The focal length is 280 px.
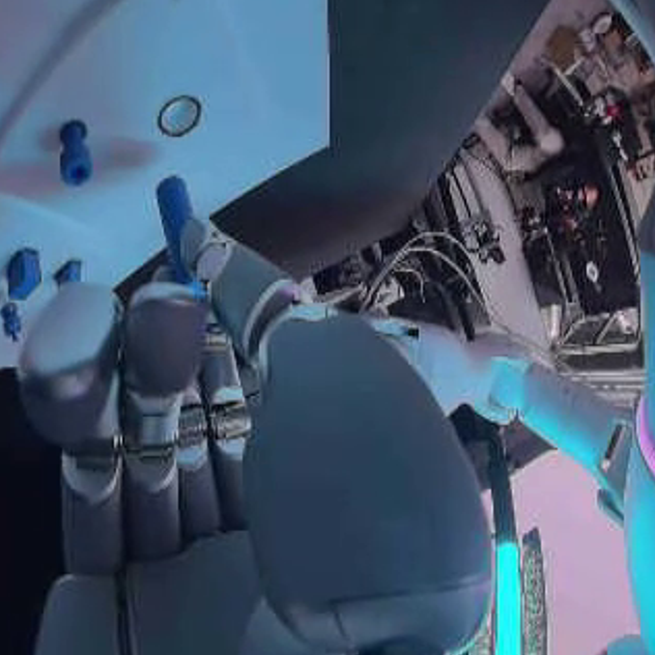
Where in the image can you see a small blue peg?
(173, 210)

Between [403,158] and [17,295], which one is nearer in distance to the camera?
[17,295]

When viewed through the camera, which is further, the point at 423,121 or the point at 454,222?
the point at 454,222

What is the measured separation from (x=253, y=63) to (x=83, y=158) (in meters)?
0.09

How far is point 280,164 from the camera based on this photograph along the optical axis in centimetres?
21.1

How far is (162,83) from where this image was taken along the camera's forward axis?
0.09 m

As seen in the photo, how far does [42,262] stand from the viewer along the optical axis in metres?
0.12

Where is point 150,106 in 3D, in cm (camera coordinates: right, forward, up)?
(-7.5, 9.8, 8.4)

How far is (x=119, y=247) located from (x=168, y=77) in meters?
0.12

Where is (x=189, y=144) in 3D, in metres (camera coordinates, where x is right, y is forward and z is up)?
(-0.072, 0.133, 0.084)

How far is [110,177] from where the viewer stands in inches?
4.47

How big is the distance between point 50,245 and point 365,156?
0.28 meters

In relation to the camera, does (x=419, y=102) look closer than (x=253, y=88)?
No

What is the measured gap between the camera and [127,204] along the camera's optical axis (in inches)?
5.50

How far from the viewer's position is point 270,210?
0.27 meters

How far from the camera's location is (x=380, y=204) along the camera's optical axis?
426mm

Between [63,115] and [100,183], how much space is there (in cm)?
4.7

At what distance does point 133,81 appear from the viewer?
83mm
